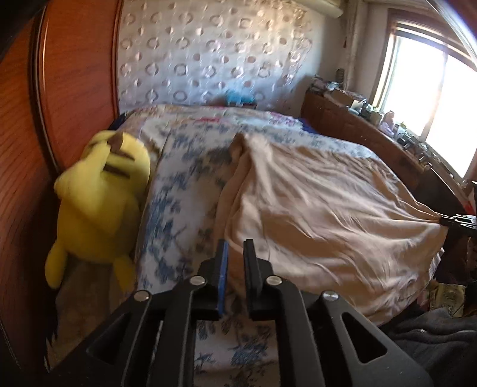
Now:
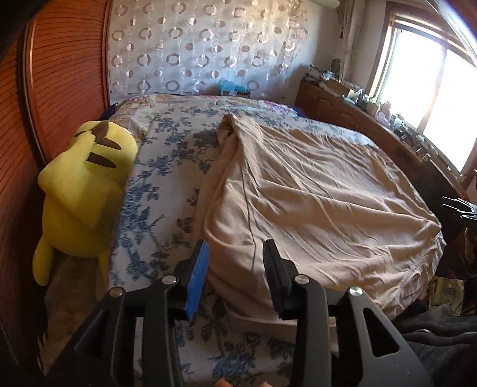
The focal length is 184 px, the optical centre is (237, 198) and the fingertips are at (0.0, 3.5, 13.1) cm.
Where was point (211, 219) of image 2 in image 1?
[231, 230]
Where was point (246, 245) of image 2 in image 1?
[261, 253]
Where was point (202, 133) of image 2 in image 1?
[216, 150]
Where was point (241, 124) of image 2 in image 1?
[253, 143]
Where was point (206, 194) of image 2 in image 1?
[223, 208]
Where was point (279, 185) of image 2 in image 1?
[288, 199]
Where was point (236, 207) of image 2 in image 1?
[252, 219]
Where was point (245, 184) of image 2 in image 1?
[259, 199]
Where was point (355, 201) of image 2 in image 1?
[355, 212]
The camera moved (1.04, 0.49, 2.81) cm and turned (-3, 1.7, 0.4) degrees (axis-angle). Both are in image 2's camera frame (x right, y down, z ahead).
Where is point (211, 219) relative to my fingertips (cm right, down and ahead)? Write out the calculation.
Same point in image 1: (231, 230)
Lens distortion: small
Corrected for the turn = (231, 230) rotated by (3, -1.7, -0.4) degrees = (226, 220)
Parallax in x = 226 − 211 = 15 px
Pixels from centre = 226 − 237 = -11 px
Depth = (focal length × move right − pixels from centre × move ahead) / parallax = (184 × 1.04 − (-11) × 2.81) / 15 = (191.36 − (-30.91)) / 15 = 222.27 / 15 = 14.8 cm
Right of the camera = (x − centre x) × depth / focal length = (211 − 237) × 14.8 / 184 = -2.1 cm
Down from the camera = (y − centre y) × depth / focal length = (219 − 198) × 14.8 / 184 = 1.7 cm
From the fingertips = (right, down, depth) − fingertips = (-2.1, 1.7, 14.8) − (0.0, 3.5, 13.1) = (-2.1, -1.8, 1.7) cm
Between the fingers? no
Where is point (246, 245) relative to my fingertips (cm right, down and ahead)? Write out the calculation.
Same point in image 1: (261, 253)
Lens distortion: small
Corrected for the turn = (261, 253) rotated by (3, -1.7, -0.4) degrees = (256, 242)
Parallax in x = 256 − 246 = 10 px
Pixels from centre = 256 − 237 = 19 px
Depth = (focal length × move right − pixels from centre × move ahead) / parallax = (184 × 1.04 − 19 × 2.81) / 10 = (191.36 − 53.39) / 10 = 137.97 / 10 = 13.8 cm
Right of the camera ≈ 0.7 cm
Down from the camera ≈ 3.7 cm
From the fingertips = (right, down, depth) − fingertips = (0.7, 3.7, 13.8) − (0.0, 3.5, 13.1) = (0.7, 0.2, 0.7) cm
Between the fingers? maybe
